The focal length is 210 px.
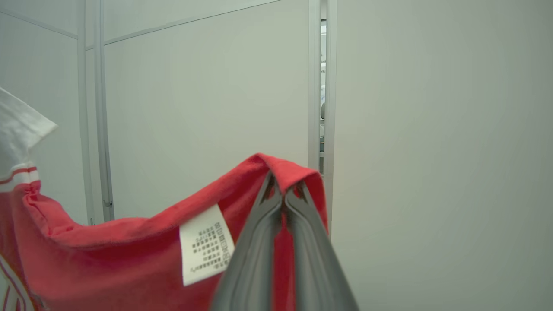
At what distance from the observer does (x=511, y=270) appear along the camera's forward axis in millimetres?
506

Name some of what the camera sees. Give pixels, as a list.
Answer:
- white care label (207, 244)

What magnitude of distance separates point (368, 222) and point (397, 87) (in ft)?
1.297

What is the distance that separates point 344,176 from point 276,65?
1.381 feet

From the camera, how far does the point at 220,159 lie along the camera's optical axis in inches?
31.26

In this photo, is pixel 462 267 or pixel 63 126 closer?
pixel 462 267

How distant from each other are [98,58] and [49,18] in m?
0.206

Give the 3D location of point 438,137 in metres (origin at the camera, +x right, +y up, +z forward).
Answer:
(0.431, 0.044, 0.559)

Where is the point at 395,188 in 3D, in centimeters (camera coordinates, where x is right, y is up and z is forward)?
(34.0, -9.7, 60.3)

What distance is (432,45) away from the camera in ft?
1.813

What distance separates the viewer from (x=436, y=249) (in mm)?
570

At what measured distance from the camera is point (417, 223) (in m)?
0.586

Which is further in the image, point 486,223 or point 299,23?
point 299,23

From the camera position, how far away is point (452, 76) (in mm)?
541

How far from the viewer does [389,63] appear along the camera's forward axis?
0.593 meters

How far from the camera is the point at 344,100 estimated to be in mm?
643

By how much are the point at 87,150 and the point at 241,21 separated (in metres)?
0.883

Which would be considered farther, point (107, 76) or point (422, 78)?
point (107, 76)
